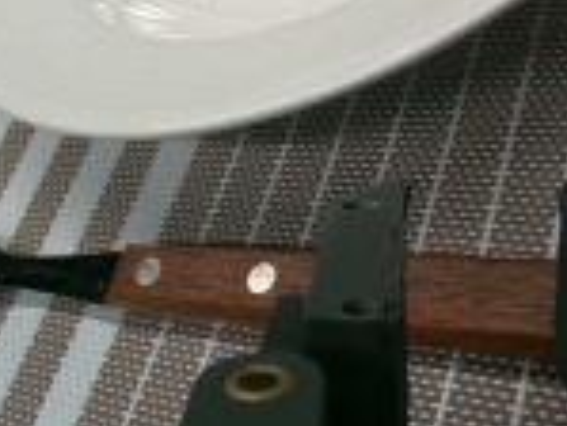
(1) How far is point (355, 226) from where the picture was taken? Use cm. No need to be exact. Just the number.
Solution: 10
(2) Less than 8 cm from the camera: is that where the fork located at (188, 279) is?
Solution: No
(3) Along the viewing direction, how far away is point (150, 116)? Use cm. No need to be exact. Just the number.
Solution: 16
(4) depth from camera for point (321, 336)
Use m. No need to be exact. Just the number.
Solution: 0.08
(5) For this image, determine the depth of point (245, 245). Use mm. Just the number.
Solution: 168
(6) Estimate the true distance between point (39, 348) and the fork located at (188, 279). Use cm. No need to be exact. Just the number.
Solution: 5
